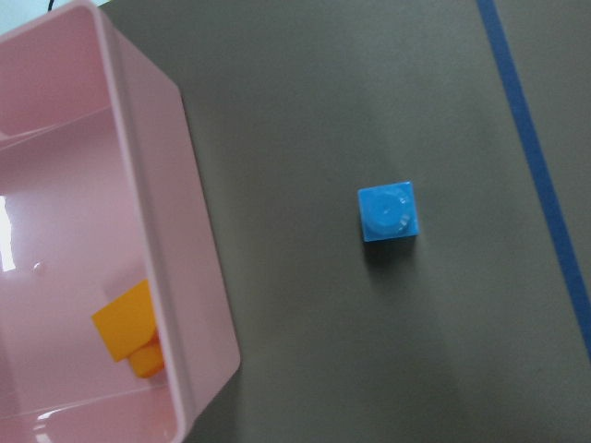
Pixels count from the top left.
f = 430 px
1. I need the actual distance from the surface at (77, 26) to the surface at (458, 245), not the on-screen one. In metres, please. Return JSON.
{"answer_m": 0.266}
2. Camera-to-surface at (98, 258) range? In metres, please. Return JSON.
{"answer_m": 0.335}
3. Could you work out the distance between the surface at (404, 118) and the surface at (123, 317)? In metres, please. Return JSON.
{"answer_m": 0.234}
